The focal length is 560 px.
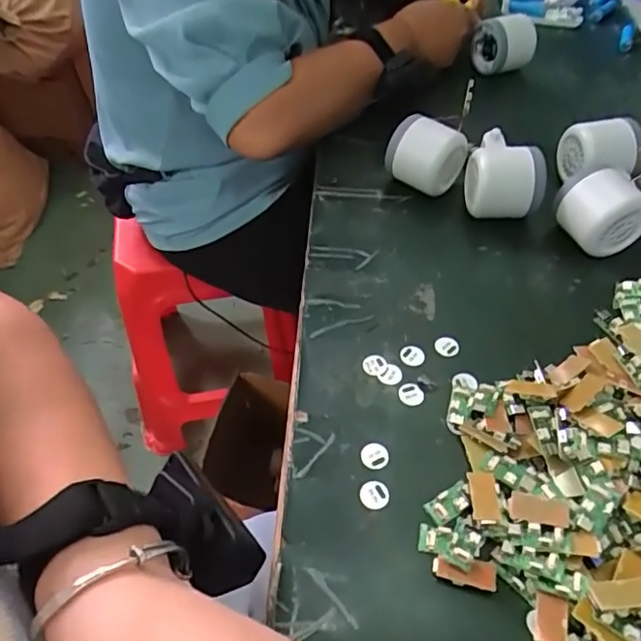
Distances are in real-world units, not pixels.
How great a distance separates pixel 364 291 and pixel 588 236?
18.9cm

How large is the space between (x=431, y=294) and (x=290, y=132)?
0.271 meters

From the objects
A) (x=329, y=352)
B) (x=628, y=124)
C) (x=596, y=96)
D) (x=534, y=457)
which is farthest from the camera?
(x=596, y=96)

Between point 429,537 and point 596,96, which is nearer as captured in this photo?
point 429,537

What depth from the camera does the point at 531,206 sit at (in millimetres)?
485

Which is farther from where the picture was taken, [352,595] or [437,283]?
[437,283]

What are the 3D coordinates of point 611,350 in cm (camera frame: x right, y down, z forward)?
(20.6, 2.1, 39.6)

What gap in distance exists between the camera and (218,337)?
54.67 inches

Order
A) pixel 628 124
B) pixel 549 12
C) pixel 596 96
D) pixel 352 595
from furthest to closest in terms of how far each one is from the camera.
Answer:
pixel 549 12 → pixel 596 96 → pixel 628 124 → pixel 352 595

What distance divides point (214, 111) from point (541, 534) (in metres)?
0.508

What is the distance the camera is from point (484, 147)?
507 mm

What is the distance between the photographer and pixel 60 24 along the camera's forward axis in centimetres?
161.5

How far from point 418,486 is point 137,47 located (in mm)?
511

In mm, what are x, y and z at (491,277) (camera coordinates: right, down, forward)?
(142, -36, 466)

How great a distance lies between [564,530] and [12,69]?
5.806 feet

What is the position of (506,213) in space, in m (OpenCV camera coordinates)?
(0.166, -0.095, 0.498)

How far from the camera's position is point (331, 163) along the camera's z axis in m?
0.634

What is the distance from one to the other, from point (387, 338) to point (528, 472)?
5.22 inches

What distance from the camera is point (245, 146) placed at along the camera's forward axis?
23.73 inches

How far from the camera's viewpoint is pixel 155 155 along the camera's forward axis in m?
0.734

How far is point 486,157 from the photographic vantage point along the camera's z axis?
490mm

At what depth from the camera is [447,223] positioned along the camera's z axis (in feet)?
1.701

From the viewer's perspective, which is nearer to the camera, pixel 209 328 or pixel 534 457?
pixel 534 457
